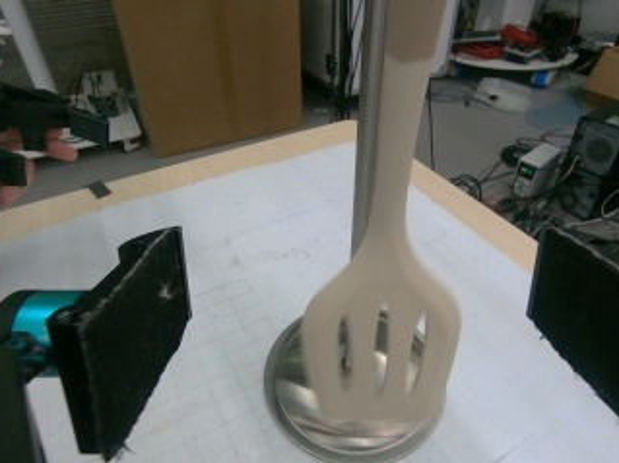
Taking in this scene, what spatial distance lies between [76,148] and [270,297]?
5.983 ft

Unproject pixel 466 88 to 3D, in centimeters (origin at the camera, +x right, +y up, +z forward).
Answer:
(99.9, 91.2, 265.9)

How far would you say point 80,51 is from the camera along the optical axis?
217.2cm

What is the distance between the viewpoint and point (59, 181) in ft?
5.99

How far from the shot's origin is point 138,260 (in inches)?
3.19

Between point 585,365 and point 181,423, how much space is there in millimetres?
314

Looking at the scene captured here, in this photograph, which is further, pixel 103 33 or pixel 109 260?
pixel 103 33

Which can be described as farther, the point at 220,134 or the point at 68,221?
the point at 220,134

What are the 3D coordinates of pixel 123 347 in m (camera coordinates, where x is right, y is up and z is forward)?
(-0.032, -0.020, 0.074)

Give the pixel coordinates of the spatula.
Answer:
(383,328)

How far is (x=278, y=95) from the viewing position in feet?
6.62

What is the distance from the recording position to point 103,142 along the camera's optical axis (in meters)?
0.37

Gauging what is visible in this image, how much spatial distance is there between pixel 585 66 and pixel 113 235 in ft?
10.83

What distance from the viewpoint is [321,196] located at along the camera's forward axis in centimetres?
55.5

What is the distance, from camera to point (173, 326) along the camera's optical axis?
95 millimetres

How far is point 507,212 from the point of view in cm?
158.8

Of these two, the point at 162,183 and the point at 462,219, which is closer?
the point at 462,219
